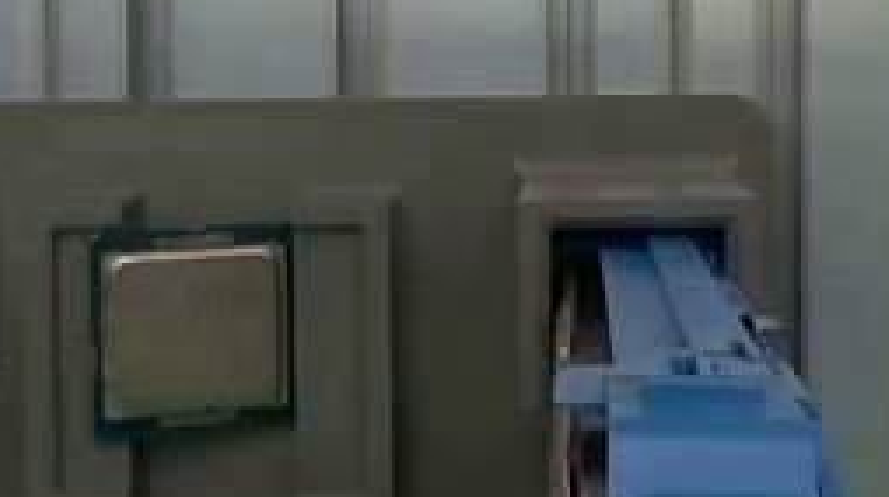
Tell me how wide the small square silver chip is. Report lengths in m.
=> The width of the small square silver chip is 0.03 meters.
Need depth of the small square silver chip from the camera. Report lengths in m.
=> In camera coordinates, the small square silver chip has a depth of 0.25 meters.
